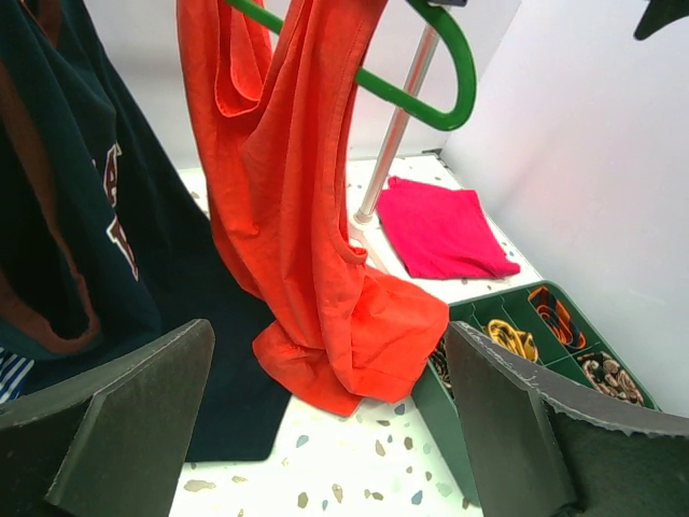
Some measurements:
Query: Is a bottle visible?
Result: No
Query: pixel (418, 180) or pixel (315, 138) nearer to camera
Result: Pixel (315, 138)
